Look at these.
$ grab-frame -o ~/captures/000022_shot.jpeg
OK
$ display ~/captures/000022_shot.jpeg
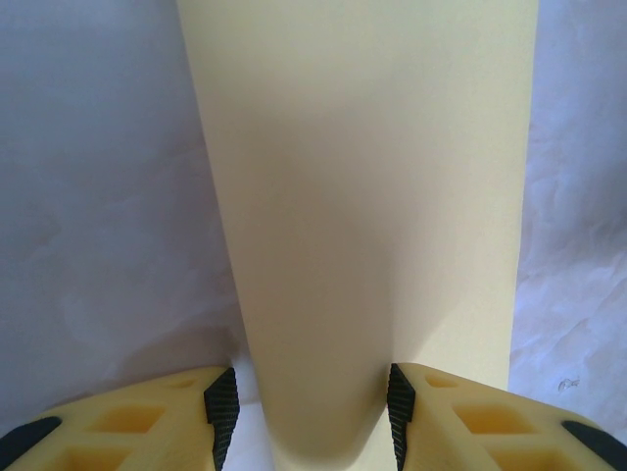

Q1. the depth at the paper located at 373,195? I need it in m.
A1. 0.093m

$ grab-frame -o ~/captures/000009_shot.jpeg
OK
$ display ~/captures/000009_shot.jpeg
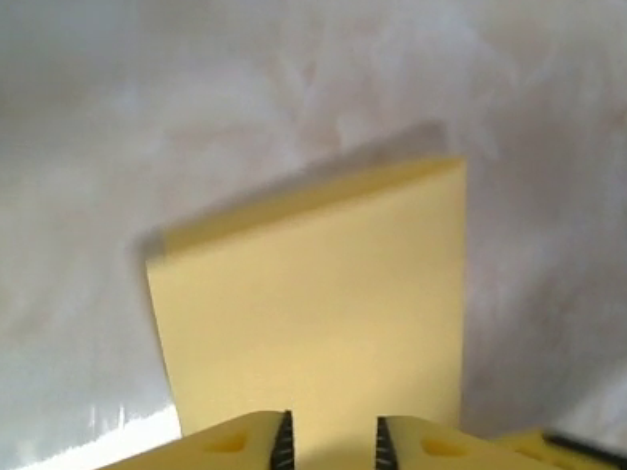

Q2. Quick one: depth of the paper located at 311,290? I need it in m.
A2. 0.175m

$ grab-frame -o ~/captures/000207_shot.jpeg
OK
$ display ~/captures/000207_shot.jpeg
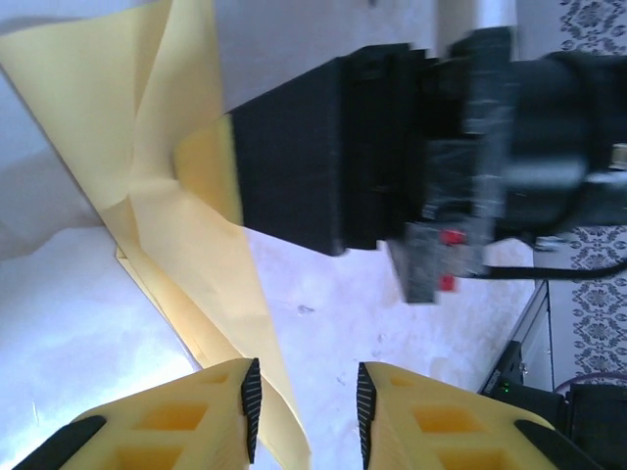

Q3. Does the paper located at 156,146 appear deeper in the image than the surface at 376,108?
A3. yes

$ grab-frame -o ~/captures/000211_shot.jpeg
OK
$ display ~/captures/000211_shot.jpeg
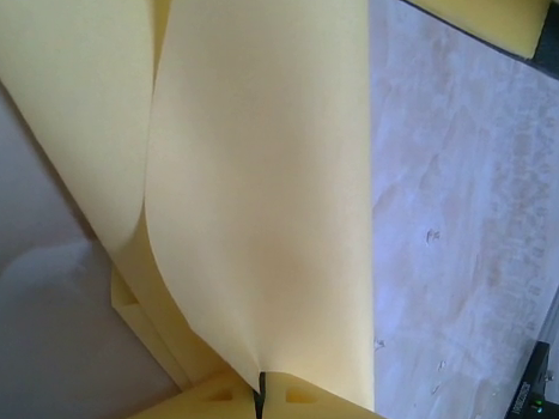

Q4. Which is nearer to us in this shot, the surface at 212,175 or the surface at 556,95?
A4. the surface at 212,175

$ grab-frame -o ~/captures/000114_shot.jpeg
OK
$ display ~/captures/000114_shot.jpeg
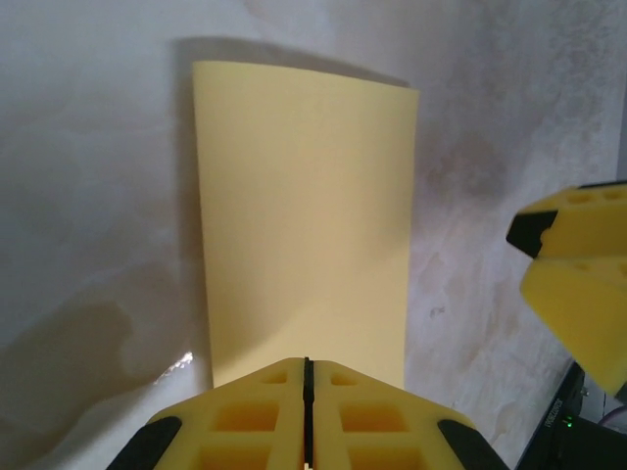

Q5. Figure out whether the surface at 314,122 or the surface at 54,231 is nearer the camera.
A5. the surface at 54,231

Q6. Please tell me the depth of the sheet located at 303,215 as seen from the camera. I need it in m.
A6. 0.120m

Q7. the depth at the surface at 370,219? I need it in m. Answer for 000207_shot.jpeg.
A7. 0.124m

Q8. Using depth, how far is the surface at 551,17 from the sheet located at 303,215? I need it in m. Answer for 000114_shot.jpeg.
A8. 0.244m

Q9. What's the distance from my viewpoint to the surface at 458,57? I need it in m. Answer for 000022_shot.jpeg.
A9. 0.091m

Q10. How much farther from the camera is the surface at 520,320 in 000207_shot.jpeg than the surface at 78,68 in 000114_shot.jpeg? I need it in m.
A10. 0.447m

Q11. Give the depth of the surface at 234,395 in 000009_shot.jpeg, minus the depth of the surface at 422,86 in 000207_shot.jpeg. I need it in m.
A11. 0.053m

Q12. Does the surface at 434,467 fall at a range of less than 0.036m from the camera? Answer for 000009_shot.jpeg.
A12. no

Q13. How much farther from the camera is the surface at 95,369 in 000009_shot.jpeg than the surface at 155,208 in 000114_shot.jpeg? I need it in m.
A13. 0.056m

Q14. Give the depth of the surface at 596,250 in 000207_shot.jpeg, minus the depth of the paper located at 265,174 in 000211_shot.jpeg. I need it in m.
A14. 0.505m

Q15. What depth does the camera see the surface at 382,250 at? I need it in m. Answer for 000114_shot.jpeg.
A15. 0.152m

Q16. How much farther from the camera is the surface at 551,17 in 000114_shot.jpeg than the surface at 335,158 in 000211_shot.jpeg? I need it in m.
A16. 0.157m

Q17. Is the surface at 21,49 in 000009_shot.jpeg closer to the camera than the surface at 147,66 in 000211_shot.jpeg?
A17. no

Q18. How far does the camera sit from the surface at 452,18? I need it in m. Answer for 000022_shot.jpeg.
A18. 0.088m

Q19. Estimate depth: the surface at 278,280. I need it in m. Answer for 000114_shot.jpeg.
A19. 0.116m

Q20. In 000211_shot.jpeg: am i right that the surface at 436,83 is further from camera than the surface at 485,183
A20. no

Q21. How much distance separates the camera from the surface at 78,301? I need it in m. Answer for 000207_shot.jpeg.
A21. 0.123m

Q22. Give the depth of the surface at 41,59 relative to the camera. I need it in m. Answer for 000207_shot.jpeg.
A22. 0.115m

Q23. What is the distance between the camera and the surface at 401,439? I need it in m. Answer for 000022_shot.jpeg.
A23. 0.087m

